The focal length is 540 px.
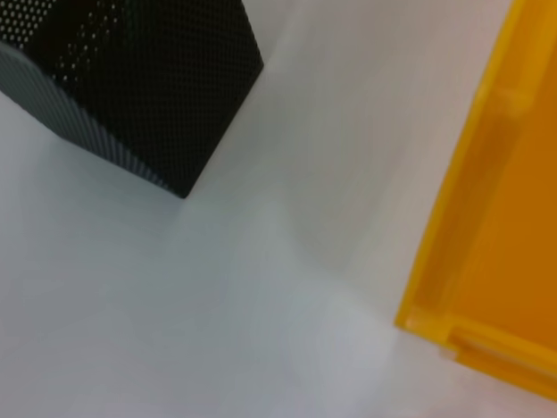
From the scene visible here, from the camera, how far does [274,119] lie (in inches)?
9.15

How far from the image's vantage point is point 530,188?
0.203m

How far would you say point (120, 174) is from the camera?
237 mm

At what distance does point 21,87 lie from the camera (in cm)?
17.6

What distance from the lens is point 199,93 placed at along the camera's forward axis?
0.203m

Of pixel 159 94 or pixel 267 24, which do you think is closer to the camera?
pixel 159 94

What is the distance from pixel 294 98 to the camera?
23.4cm

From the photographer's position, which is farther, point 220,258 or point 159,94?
point 220,258

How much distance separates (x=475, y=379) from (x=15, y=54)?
0.173 metres

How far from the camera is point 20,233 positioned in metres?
0.237

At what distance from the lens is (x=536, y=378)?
156 mm

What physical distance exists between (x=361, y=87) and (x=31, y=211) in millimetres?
153

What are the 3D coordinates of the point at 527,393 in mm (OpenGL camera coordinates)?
(85, -63, -185)

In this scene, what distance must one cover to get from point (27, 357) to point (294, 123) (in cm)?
14.4

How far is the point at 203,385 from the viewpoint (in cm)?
20.4

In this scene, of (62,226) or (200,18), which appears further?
(62,226)

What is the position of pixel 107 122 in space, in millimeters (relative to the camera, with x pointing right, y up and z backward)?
(-52, 26, -166)

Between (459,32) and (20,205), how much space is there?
8.01 inches

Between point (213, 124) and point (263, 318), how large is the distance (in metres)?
0.081

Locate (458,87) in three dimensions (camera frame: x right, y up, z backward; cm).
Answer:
(7.4, 5.0, -22.2)

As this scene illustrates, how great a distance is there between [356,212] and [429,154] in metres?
0.037
